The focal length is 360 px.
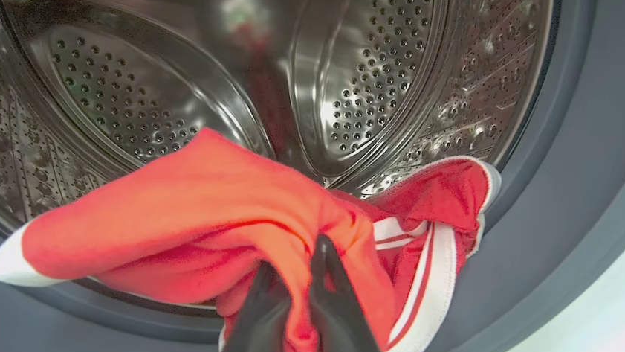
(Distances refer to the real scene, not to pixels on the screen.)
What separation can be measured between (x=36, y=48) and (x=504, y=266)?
51.1 centimetres

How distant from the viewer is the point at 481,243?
7.44 inches

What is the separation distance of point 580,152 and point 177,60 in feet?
1.355

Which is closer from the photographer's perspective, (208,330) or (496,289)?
(496,289)

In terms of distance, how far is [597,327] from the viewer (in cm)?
17.6

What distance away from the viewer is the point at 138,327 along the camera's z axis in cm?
21.1

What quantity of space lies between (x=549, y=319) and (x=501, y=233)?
47 mm

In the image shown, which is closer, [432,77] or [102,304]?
[102,304]

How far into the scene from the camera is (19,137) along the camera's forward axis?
370mm

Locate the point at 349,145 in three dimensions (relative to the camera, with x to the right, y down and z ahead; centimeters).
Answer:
(5.1, -4.0, 49.3)

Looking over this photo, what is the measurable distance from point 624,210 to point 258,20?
0.387m

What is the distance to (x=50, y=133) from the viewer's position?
41.5 centimetres

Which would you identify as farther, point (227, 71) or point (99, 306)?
point (227, 71)

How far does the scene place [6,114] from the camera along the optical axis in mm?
363

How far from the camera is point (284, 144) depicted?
491 millimetres

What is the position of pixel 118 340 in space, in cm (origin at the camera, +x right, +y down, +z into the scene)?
(-11.0, 9.3, 19.5)

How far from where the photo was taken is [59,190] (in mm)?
381

